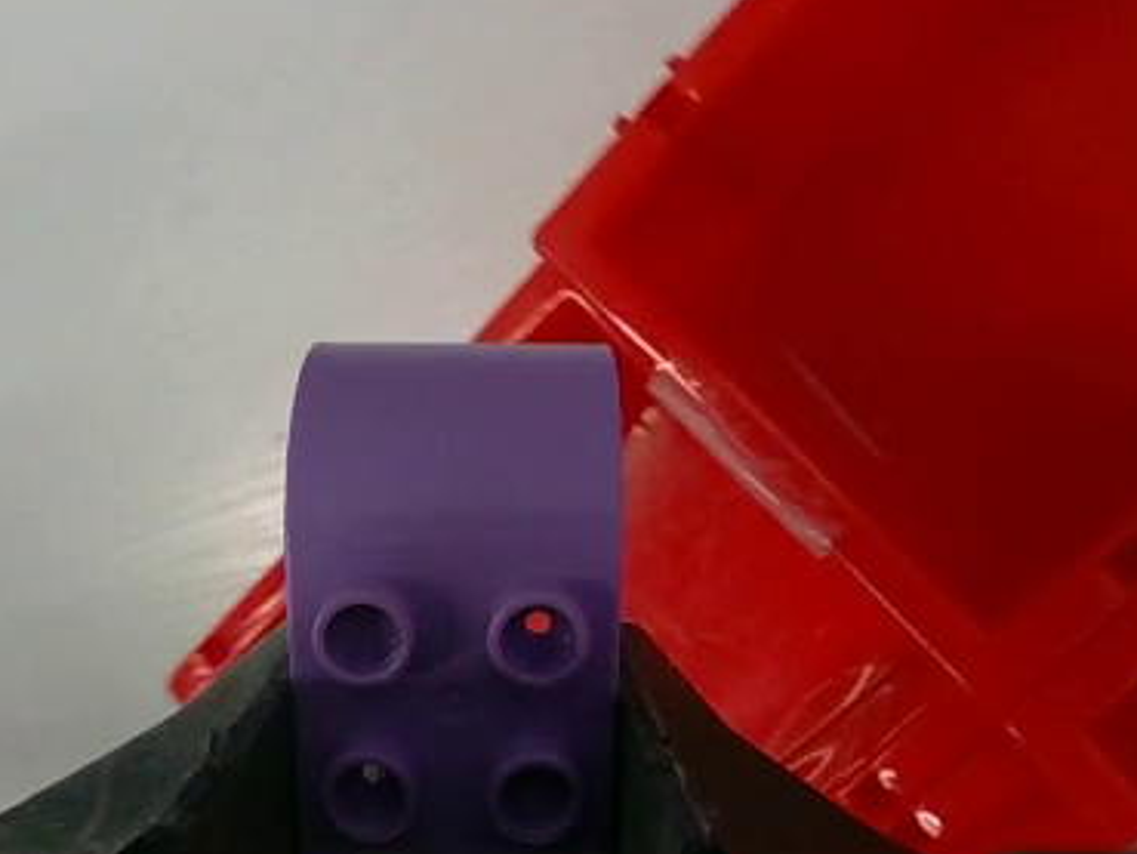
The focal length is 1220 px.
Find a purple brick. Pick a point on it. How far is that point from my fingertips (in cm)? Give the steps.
Where the fingertips would meet: pixel (465, 650), depth ≈ 14.9 cm
Purple brick: pixel (454, 473), depth ≈ 11.6 cm
Ahead = object depth - fingertip depth = 11.6 - 14.9 = -3.3 cm
Right of the fingertips ≈ 0.0 cm
Down from the fingertips ≈ -2.1 cm
Total distance = √(ahead² + right² + down²) = √((-3.3)² + 0.0² + (-2.1)²) = 3.9 cm
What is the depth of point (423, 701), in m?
0.12
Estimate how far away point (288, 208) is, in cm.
34.6
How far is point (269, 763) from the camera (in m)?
0.11
